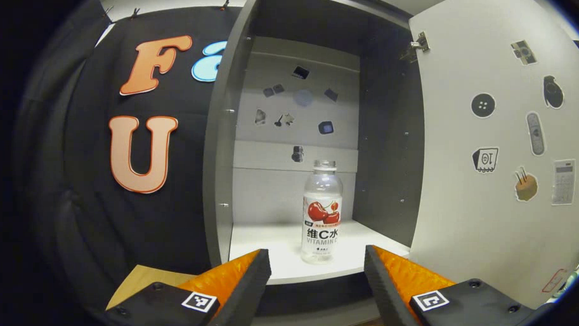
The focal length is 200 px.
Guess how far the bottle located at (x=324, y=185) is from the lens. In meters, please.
0.131 meters
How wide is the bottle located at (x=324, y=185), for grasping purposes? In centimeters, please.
2.5 centimeters
